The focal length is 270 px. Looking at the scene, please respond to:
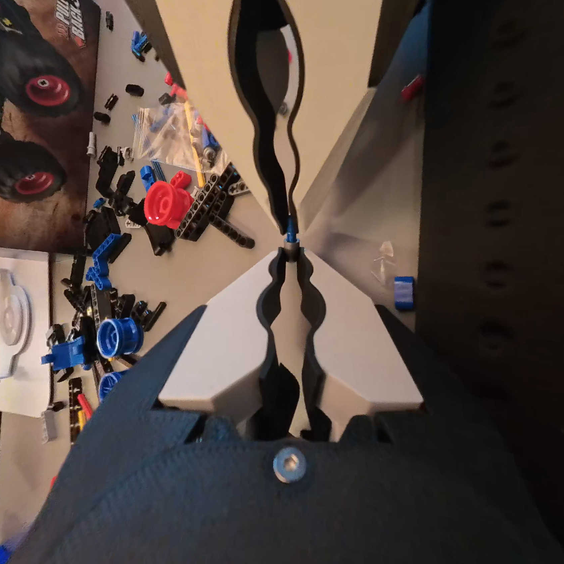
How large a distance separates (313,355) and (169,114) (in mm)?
223

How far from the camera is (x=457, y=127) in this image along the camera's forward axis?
10.1 centimetres

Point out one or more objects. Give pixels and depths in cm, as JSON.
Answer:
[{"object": "grey bush", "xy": [291, 248], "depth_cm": 13.4}]

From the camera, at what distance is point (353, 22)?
65 mm

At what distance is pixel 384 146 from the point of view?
0.13 m

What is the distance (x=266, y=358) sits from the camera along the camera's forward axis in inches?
2.94

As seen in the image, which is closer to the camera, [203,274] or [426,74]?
[426,74]

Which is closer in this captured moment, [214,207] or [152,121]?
[214,207]

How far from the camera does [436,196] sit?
10.7 centimetres

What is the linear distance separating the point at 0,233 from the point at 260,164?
0.26m

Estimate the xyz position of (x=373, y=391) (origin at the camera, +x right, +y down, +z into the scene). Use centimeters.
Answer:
(2.2, 2.7, 6.5)

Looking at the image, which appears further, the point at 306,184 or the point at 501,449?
the point at 306,184

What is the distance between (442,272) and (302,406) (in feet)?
0.33

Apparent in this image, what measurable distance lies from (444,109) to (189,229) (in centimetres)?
16.2

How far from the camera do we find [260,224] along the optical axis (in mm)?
170

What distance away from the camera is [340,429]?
0.14 metres

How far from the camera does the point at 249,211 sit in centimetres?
17.5

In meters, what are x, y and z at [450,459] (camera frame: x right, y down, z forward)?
(0.033, 0.035, 0.053)
